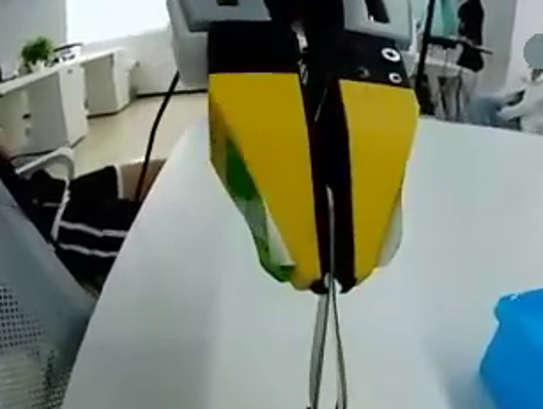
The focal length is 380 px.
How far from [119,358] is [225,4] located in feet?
0.653

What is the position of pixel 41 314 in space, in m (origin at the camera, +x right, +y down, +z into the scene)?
(-0.160, 0.067, 0.213)

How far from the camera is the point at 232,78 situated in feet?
0.281

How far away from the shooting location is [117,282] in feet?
0.874

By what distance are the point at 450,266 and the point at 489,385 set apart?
122 millimetres

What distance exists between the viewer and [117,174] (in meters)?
0.948

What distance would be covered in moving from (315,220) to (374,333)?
170 millimetres

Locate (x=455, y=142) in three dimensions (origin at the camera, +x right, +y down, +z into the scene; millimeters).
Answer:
(307, -113, 576)

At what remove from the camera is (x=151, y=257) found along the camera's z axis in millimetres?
294

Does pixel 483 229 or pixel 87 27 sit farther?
pixel 87 27

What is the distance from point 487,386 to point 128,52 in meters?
4.731

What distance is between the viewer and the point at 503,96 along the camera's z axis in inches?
75.63

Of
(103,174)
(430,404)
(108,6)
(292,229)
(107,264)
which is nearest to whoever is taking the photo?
(292,229)

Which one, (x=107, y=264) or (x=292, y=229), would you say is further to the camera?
(x=107, y=264)

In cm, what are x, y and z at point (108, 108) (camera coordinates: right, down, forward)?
(-181.7, -108.3, 378.7)

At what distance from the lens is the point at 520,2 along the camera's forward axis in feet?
10.526

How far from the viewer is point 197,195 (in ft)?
1.276

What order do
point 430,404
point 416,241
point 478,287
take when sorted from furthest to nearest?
1. point 416,241
2. point 478,287
3. point 430,404

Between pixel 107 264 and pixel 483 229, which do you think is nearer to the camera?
pixel 483 229

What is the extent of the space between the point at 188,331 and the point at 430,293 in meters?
0.173

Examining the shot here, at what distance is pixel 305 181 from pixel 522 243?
0.330m

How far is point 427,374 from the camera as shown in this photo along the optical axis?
0.611 ft

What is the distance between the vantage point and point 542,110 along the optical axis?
1.802 meters
